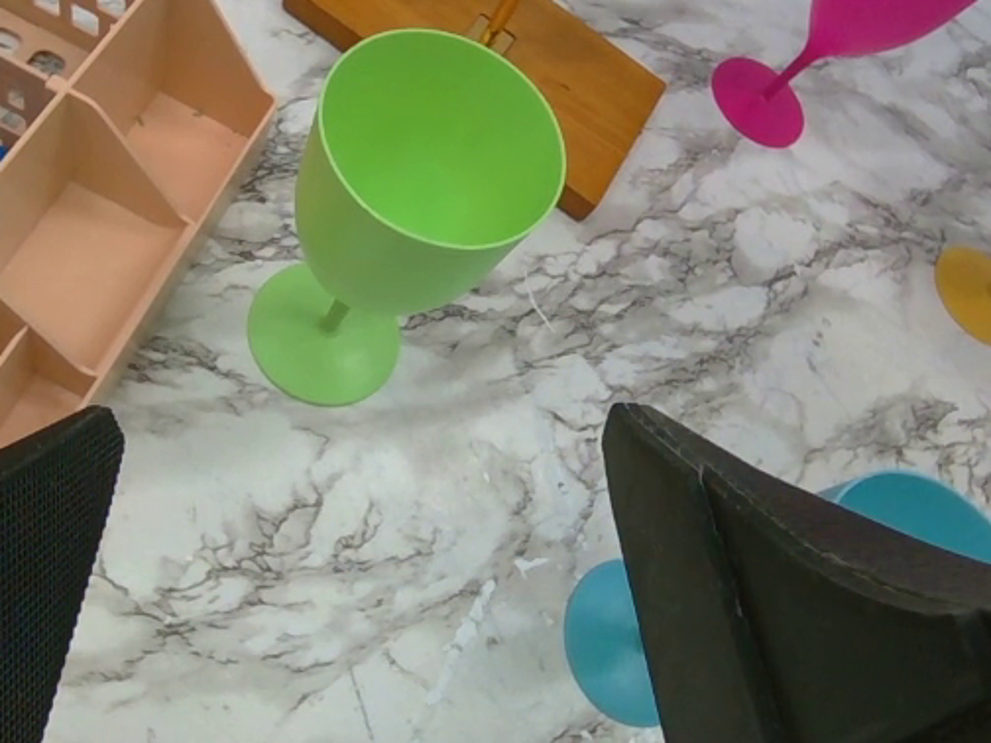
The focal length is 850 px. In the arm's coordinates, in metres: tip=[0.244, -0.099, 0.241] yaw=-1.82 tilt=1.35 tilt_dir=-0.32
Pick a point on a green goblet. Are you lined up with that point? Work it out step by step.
Green goblet: pixel (437, 154)
Spot straight below the gripper: (208, 606)
Error right in the image ≈ 0.059 m
Error up in the image ≈ 0.152 m
Image right, in the arm's axes = (cos(yaw), sin(yaw)) = (cos(-1.82), sin(-1.82)) = (-0.247, -0.969)
Image up, in the arm's axes = (-sin(yaw), cos(yaw)) = (0.969, -0.247)
Move = error right · image right + error up · image up = 0.059 · (-0.247, -0.969) + 0.152 · (0.969, -0.247) = (0.133, -0.095) m
Goal = tip + move = (0.244, -0.099) + (0.133, -0.095) = (0.377, -0.194) m
Length of the move = √(0.133² + (-0.095)²) = 0.163 m
Lined up (within 0.02 m)? 0.163 ≥ 0.02, so no
